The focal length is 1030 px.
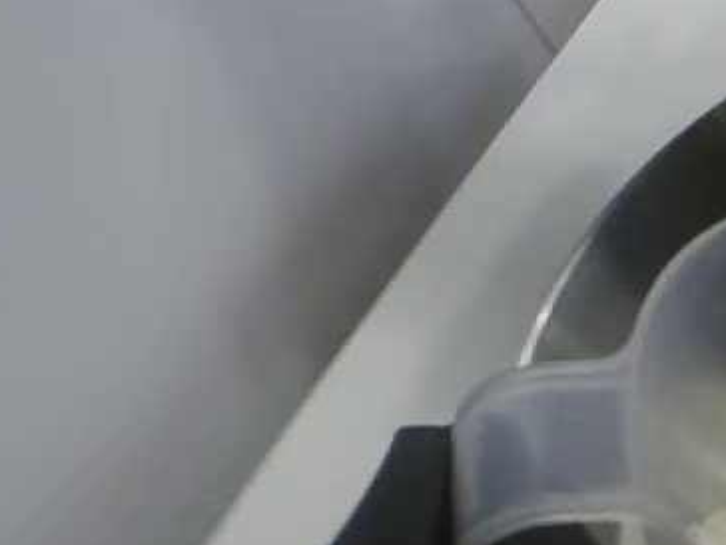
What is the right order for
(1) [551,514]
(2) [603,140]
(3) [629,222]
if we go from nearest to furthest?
(1) [551,514] < (3) [629,222] < (2) [603,140]

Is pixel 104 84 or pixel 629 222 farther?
pixel 104 84

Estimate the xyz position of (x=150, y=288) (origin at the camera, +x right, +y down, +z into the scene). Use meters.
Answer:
(-0.087, 0.007, 0.441)

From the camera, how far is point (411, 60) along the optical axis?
0.49 m

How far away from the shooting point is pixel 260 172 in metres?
0.46

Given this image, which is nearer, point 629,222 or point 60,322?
point 629,222

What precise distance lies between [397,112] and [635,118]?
140mm

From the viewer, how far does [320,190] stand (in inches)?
18.78

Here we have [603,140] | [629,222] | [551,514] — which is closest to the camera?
[551,514]

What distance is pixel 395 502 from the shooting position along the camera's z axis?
99mm

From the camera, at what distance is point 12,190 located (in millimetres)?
397

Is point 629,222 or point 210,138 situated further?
point 210,138

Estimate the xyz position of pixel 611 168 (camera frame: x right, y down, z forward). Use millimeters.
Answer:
(92, -39, 376)

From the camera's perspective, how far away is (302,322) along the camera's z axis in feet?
1.61

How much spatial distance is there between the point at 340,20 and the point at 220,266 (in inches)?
4.74

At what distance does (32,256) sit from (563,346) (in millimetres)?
248

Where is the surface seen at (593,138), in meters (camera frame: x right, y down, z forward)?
(0.089, -0.052, 0.392)

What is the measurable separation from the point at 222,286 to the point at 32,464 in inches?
4.07

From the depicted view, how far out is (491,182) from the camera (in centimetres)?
42.2

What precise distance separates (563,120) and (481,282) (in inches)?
2.97

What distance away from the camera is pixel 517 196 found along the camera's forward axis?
0.41 m

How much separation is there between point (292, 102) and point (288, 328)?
105 mm

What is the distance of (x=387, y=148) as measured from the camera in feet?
1.61
